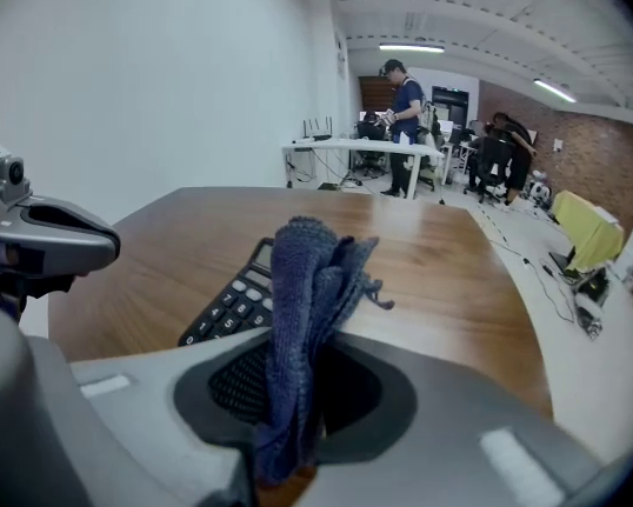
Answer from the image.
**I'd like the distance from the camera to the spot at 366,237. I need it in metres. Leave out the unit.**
0.275

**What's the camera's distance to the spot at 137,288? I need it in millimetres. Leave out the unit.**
186

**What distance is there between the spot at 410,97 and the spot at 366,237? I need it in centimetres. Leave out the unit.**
199.8

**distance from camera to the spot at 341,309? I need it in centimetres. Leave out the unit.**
8.6

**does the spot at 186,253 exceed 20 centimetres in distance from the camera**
yes

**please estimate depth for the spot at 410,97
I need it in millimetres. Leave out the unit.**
1286

